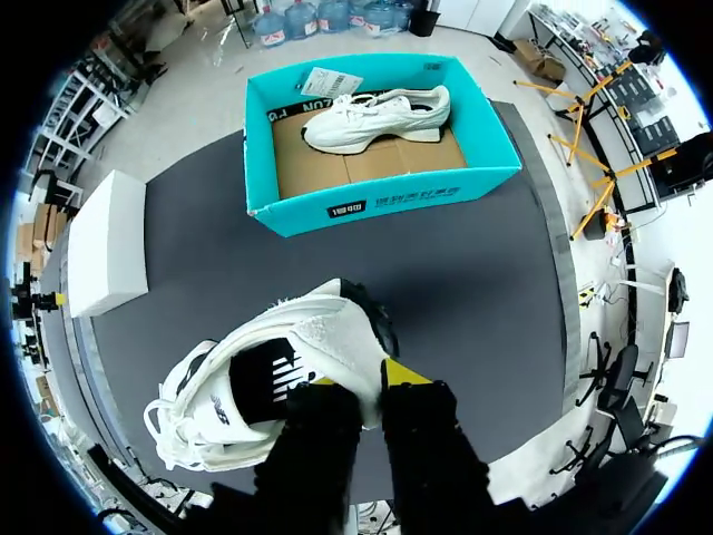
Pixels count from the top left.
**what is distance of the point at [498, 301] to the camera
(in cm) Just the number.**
43.7

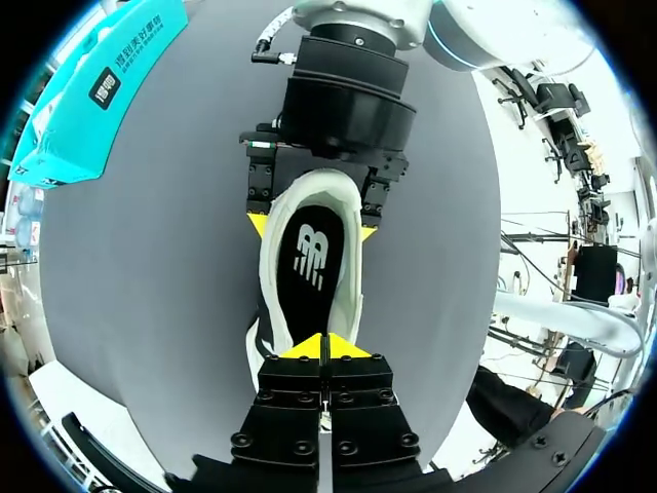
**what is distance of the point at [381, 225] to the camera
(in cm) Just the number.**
26.1

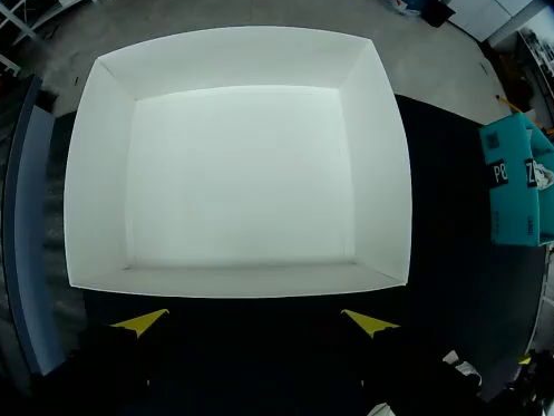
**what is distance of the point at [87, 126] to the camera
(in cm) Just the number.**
21.7

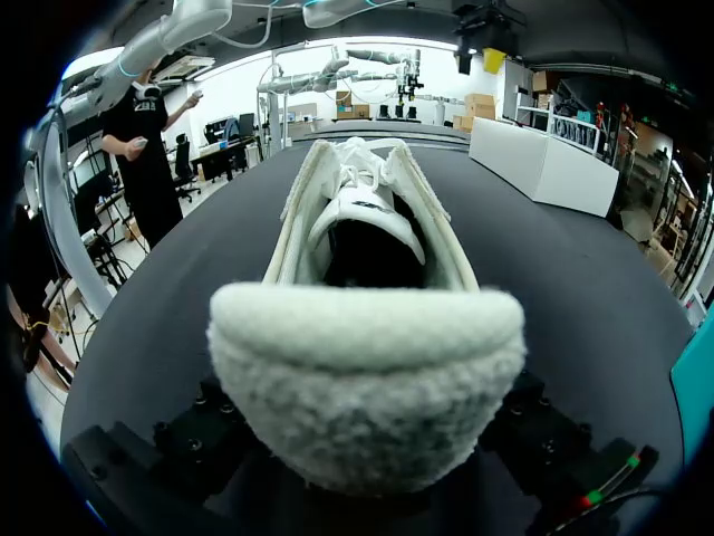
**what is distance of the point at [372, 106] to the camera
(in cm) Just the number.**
330.4

